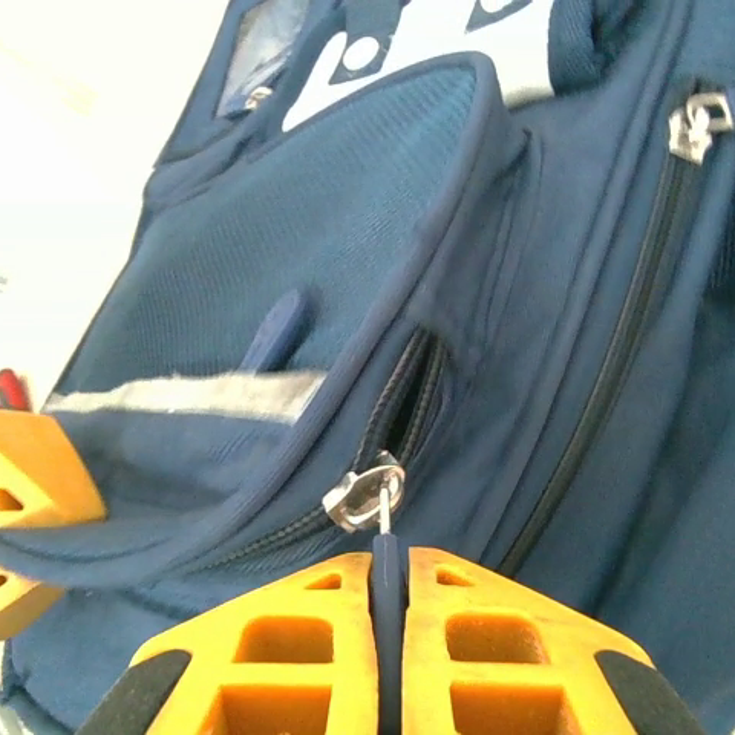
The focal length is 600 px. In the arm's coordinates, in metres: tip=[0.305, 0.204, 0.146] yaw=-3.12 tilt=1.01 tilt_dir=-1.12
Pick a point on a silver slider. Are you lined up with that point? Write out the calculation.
Silver slider: pixel (363, 501)
Spot straight below the gripper: (631, 610)
Offset right in the picture: about -0.010 m
Offset up in the picture: about 0.016 m
Picture right, in the arm's axes = (cos(yaw), sin(yaw)) = (cos(-3.12), sin(-3.12)) = (-1.000, -0.022)
Picture up, in the arm's axes = (-sin(yaw), cos(yaw)) = (0.022, -1.000)
Move = offset right * picture right + offset up * picture up = -0.010 * (-1.000, -0.022) + 0.016 * (0.022, -1.000) = (0.010, -0.016) m
Goal = tip + move = (0.305, 0.204) + (0.010, -0.016) = (0.315, 0.188) m
Distance to move = sqrt(0.010^2 + (-0.016)^2) = 0.019 m
Lined up (within 0.02 m)? 0.019 < 0.02, so yes
